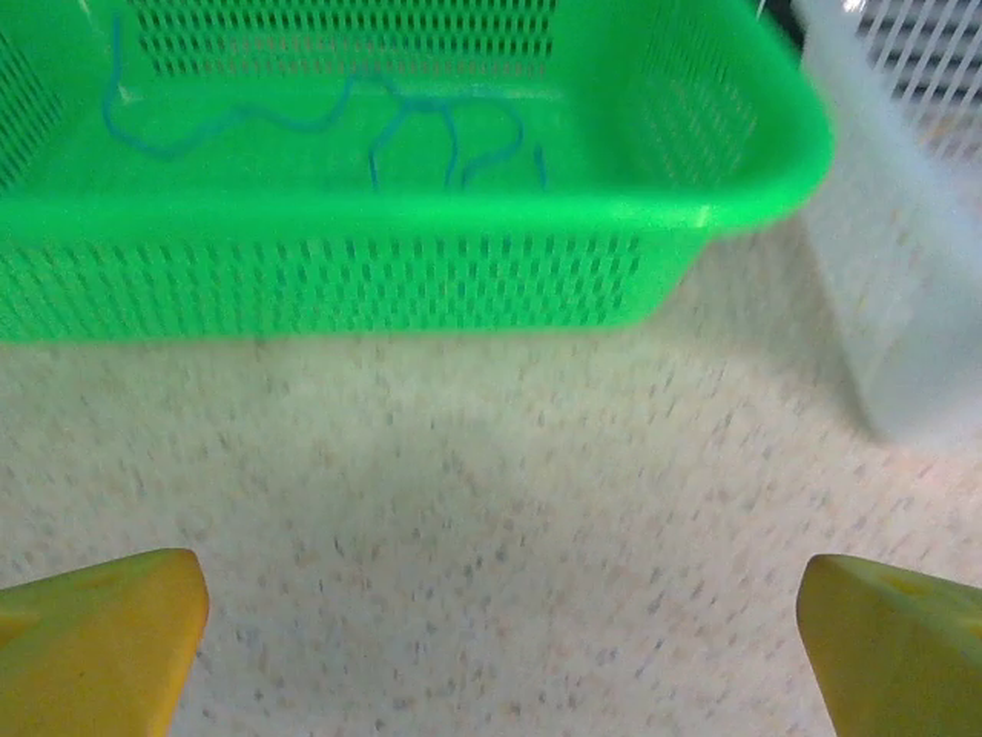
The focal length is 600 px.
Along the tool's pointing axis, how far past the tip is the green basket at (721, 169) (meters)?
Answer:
approx. 0.184 metres
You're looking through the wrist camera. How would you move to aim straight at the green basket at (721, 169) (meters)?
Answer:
right: 0.088 metres, up: 0.035 metres
